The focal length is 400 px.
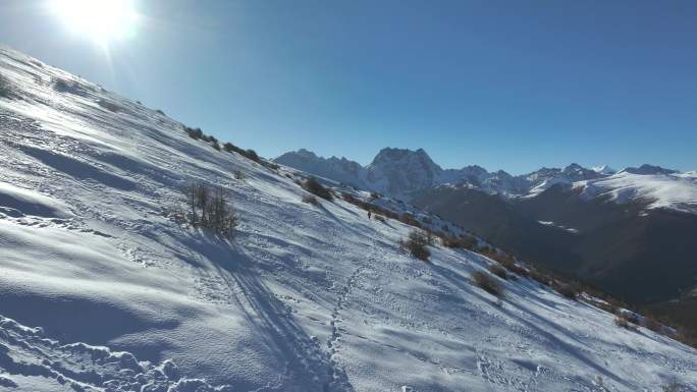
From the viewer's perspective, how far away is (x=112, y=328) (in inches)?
127

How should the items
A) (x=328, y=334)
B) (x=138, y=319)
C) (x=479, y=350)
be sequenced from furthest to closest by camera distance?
1. (x=479, y=350)
2. (x=328, y=334)
3. (x=138, y=319)

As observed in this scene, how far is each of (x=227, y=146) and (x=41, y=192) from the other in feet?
54.5

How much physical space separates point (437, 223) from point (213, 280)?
24.4 meters

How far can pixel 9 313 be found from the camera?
2.91 metres

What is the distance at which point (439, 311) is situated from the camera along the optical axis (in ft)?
21.9

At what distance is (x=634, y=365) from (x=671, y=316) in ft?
277

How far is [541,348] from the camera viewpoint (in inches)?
260

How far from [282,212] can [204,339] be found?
6087 millimetres

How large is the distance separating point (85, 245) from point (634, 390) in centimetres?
811

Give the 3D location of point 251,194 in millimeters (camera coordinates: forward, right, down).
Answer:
(10133, -2471, -26)

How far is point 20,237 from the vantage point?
3.96m

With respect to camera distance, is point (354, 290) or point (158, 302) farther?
point (354, 290)

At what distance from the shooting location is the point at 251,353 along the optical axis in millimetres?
3611

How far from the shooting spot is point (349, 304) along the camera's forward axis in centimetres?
574

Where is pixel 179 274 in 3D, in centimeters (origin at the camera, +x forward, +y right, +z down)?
(474, -200, 93)

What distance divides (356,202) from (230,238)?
552 inches

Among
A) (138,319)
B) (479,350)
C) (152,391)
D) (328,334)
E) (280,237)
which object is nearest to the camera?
(152,391)

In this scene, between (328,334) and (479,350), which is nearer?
(328,334)

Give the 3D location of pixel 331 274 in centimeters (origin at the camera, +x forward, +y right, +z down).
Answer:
(674, -28, 132)

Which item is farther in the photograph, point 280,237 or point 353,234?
point 353,234

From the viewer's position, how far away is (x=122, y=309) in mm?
3482

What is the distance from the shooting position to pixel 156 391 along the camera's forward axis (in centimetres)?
283
